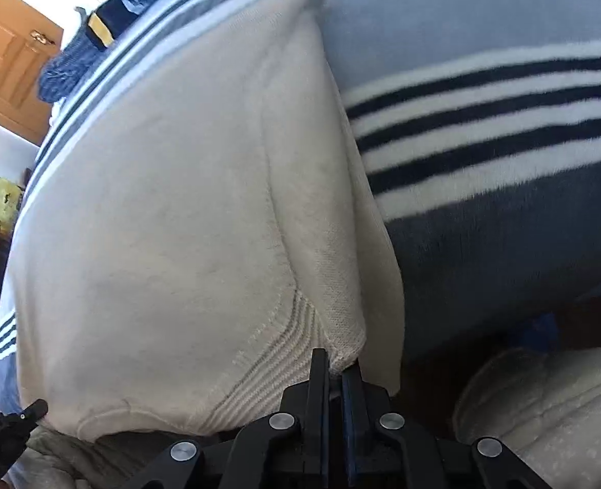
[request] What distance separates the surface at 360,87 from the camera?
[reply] 16.1 centimeters
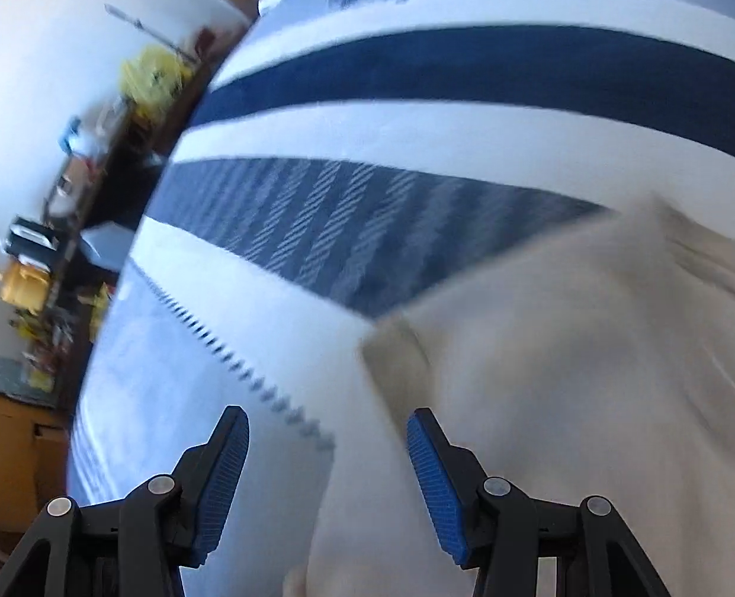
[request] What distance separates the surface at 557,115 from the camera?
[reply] 17.5 centimeters
